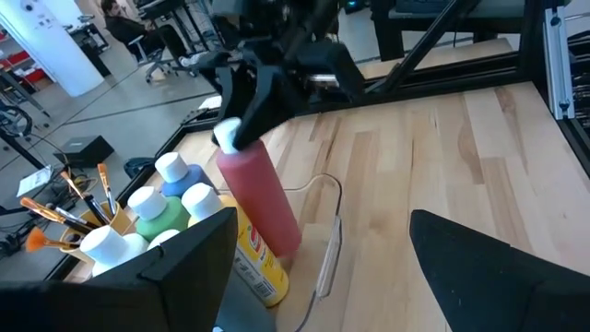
Is the white cap located at (171,165)'s width under 4.2 cm?
1) Yes
2) No
1) Yes
How far is the white cap located at (171,165) from where the picture was taken?
1) 31 cm
2) 12 cm
3) 20 cm
4) 8 cm
1) 31 cm
